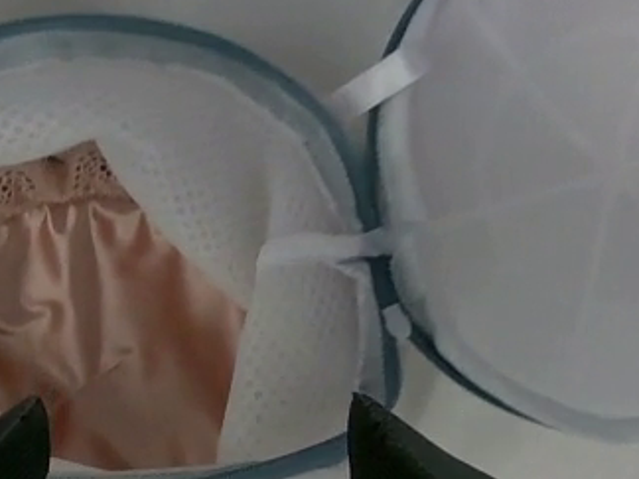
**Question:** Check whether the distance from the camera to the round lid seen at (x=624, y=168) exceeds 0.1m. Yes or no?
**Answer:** yes

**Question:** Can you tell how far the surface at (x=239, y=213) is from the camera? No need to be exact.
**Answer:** 0.21m

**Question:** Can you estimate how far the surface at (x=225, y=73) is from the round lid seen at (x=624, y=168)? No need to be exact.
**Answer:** 0.13m

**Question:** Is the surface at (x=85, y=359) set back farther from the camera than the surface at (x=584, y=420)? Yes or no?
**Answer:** no

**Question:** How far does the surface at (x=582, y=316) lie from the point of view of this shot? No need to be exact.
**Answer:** 0.27m

